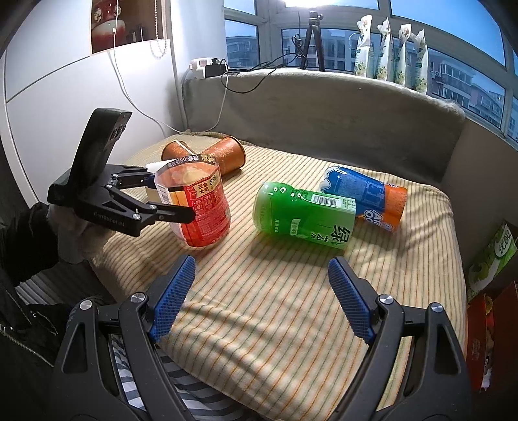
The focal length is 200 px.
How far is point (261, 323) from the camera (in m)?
0.165
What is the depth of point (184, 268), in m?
0.100
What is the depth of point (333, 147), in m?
0.444
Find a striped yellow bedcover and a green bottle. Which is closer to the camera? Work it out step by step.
Striped yellow bedcover: pixel (261, 329), depth: about 16.0 cm
Green bottle: pixel (320, 218), depth: about 21.0 cm
Compare the depths: 16.0 < 21.0
Closer to the camera: striped yellow bedcover
